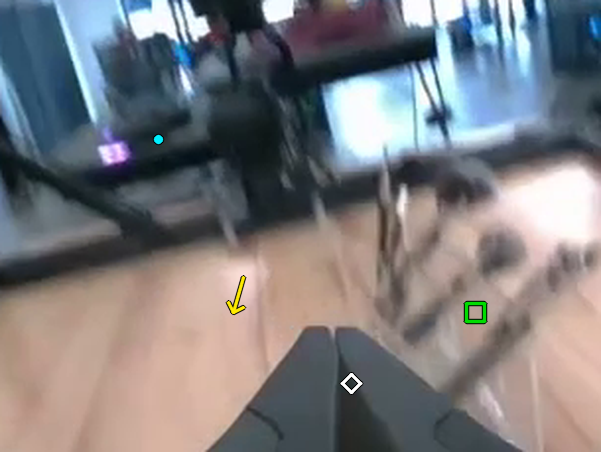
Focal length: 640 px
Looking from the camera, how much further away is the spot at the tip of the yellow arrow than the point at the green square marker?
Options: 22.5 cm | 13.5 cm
22.5 cm
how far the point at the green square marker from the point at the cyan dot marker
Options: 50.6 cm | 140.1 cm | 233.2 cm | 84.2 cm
84.2 cm
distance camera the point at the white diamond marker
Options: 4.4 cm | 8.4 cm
8.4 cm
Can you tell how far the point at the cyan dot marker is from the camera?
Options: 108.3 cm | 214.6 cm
108.3 cm
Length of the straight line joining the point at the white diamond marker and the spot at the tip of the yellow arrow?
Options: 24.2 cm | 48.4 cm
48.4 cm
